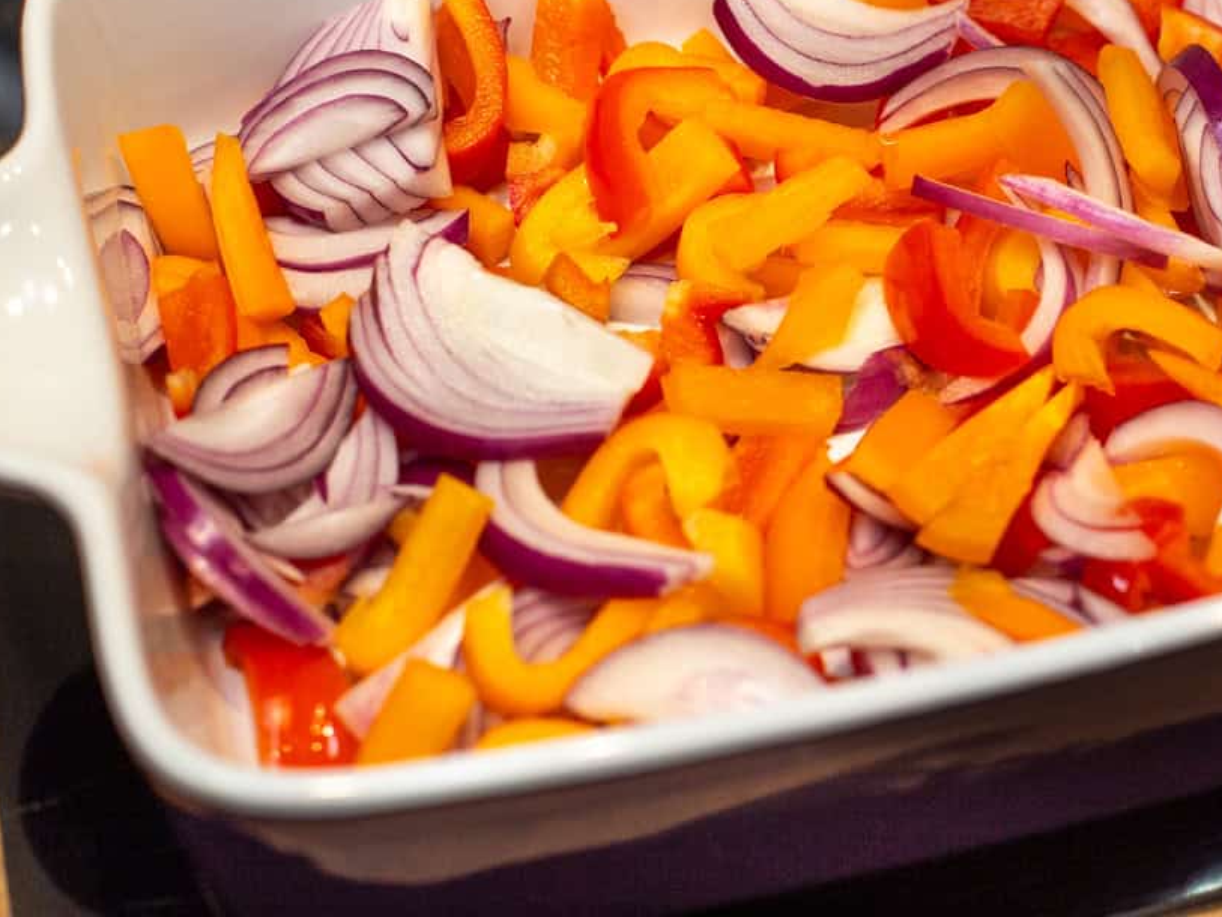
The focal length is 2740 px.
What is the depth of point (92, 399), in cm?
50.0
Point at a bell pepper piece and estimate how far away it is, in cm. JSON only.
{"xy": [472, 83], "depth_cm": 59.6}
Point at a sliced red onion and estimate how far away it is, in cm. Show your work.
Position in the image: (484, 357)
Edges: (353, 310), (621, 411)
Apparent size = √((621 - 353)² + (411 - 310)²) = 286 px
Real size ≈ 5.6 cm
Distance from the camera = focal length · real size / apparent size = 2740 · 5.6 / 286 = 53.7 cm
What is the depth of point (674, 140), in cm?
58.0
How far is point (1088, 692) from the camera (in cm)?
46.4
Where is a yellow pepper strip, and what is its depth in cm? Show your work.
Position in the image: (415, 579)
Edges: (352, 671), (477, 490)
Apparent size = √((477 - 352)² + (671 - 490)²) = 220 px
Real size ≈ 4.1 cm
Distance from the camera = focal length · real size / apparent size = 2740 · 4.1 / 220 = 51.1 cm
